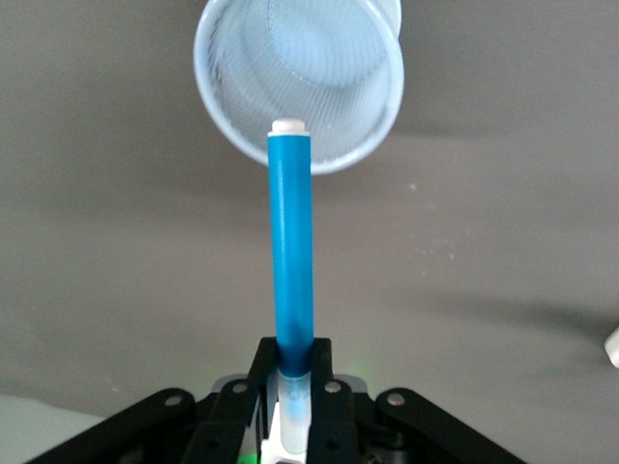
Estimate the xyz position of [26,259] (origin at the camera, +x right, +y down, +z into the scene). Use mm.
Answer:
(-361, 33, 469)

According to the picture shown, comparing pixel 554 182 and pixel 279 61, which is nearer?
pixel 279 61

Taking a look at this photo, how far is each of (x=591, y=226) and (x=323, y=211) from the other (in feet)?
0.712

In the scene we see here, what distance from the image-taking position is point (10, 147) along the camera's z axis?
347mm

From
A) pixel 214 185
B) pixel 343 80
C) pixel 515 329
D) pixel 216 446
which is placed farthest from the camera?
pixel 515 329

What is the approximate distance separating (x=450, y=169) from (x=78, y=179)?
1.113 ft

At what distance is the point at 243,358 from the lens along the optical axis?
21.43 inches

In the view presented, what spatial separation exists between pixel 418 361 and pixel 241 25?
1.397 ft

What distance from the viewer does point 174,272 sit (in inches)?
17.01

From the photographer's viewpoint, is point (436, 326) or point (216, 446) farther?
point (436, 326)

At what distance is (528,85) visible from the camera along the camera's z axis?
235 millimetres

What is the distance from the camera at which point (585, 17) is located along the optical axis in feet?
0.681

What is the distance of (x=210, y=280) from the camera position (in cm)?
43.2

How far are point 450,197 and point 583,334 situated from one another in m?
0.232

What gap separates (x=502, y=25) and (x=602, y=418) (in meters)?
0.525

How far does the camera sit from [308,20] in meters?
0.221

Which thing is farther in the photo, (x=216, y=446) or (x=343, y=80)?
(x=343, y=80)

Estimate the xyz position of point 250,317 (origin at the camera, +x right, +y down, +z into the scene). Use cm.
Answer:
(-7.6, 10.5, 46.8)

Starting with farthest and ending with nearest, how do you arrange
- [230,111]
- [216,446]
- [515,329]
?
[515,329], [230,111], [216,446]

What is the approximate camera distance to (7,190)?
1.273ft

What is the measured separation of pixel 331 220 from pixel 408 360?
241 mm

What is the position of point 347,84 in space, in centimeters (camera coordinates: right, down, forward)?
(2.3, -9.8, 24.5)

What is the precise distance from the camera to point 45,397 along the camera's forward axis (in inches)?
32.70
